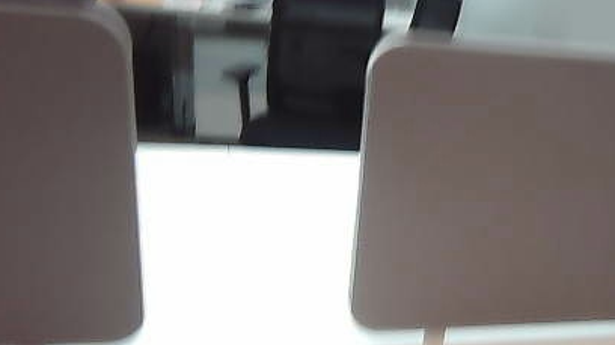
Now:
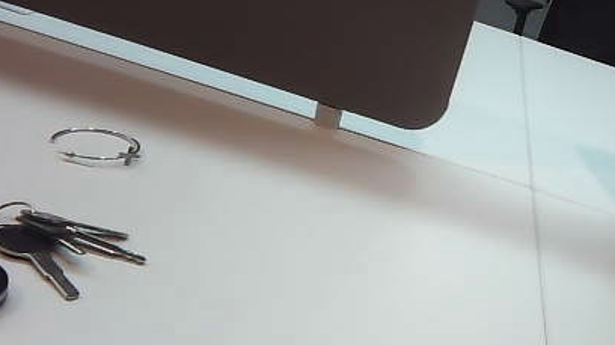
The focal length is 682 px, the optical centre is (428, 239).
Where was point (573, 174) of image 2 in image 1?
[290, 313]
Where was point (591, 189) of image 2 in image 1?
[307, 325]
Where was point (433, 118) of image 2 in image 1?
[135, 331]
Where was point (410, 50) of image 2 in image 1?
[90, 286]
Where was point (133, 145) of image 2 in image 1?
out of view
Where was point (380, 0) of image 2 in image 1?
[43, 257]
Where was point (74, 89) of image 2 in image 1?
out of view
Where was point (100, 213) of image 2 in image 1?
out of view
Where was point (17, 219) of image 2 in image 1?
out of view
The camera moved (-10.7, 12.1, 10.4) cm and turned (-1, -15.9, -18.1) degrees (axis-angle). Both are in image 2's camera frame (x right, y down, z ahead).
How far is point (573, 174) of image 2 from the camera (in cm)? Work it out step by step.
Same point in image 1: (290, 313)
Lens distortion: small
Without the rotation = (290, 313) rotated by (1, 15.9, 18.1) degrees = (464, 284)
Shift in y = 284 - 174 = 110 px
Pixels from centre = 284 - 239 = 45 px
Depth = (focal length · move down - pixels from centre · move ahead) / shift = (682 · 12.1 - 45 · 10.4) / 110 = (8252.2 - 468) / 110 = 7784.2 / 110 = 70.8 cm
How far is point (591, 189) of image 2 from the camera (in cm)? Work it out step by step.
Same point in image 1: (307, 325)
Lens distortion: small
Without the rotation = (307, 325) rotated by (1, 15.9, 18.1) degrees = (476, 300)
Shift in x = 476 - 591 = -115 px
Pixels from centre = 476 - 428 = 48 px
Depth = (focal length · move right - pixels from centre · move ahead) / shift = (682 · (-10.7) - 48 · 10.4) / (-115) = (-7297.4 - 499.2) / (-115) = -7796.6 / (-115) = 67.8 cm
